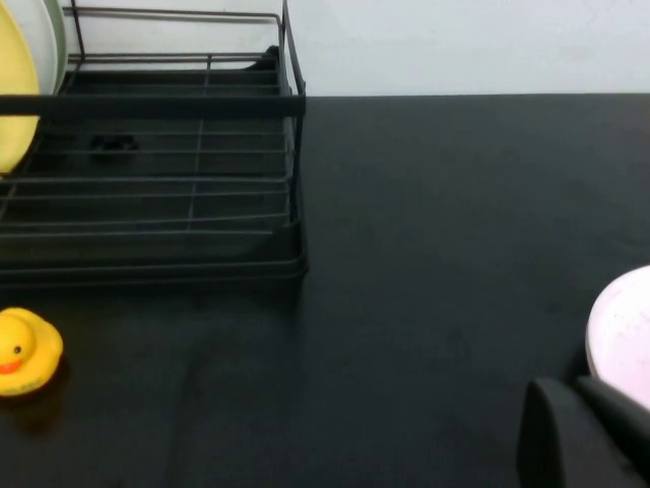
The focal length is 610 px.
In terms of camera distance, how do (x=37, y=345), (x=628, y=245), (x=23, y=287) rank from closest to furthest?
(x=37, y=345) → (x=23, y=287) → (x=628, y=245)

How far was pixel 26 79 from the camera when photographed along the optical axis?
1.443 ft

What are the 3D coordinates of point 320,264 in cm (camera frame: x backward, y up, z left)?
(-43.8, -0.5, 0.1)

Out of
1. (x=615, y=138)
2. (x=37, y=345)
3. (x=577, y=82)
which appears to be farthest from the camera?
(x=577, y=82)

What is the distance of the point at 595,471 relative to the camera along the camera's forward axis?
0.082 meters

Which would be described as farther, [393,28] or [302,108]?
[393,28]

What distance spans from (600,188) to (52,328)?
44.3 cm

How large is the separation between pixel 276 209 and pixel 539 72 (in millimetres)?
370

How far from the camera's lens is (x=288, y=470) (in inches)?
12.61

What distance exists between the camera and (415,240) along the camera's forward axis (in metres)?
0.465

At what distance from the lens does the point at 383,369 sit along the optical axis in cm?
37.2

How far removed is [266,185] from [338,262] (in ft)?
0.321

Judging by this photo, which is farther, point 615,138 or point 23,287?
point 615,138

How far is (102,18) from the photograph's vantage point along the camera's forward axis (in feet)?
1.932

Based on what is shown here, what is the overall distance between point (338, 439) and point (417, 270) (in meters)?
0.150

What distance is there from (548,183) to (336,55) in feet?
0.809

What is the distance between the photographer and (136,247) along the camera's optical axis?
16.69 inches

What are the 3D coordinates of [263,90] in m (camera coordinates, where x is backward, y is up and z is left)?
(-0.599, 0.162, 0.057)

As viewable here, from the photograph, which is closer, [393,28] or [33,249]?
[33,249]

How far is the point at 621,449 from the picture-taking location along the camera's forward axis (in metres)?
0.089

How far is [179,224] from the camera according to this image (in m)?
0.445

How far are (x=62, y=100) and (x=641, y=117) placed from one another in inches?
22.00

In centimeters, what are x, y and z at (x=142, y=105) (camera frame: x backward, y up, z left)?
(-33.5, 8.2, 9.7)
